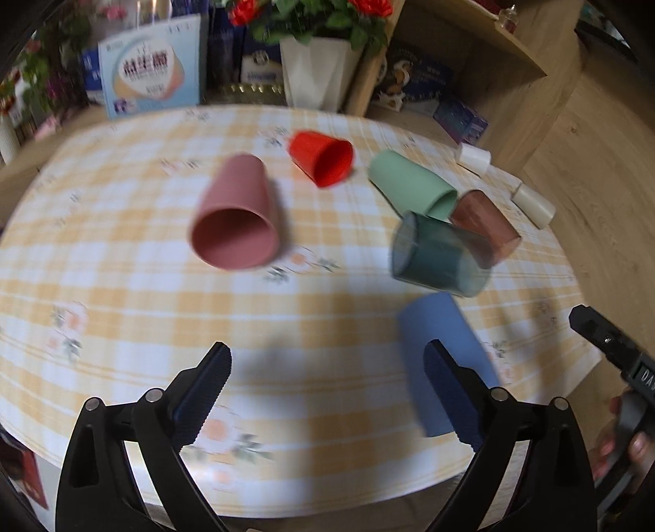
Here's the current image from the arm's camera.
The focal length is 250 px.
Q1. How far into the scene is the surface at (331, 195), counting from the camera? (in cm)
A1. It's 30 cm away.

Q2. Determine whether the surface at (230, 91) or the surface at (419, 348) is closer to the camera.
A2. The surface at (419, 348) is closest.

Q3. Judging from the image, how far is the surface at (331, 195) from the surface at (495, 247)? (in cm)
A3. My estimate is 21 cm.

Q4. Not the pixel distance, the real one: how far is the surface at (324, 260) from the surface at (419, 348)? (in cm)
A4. It's about 12 cm.

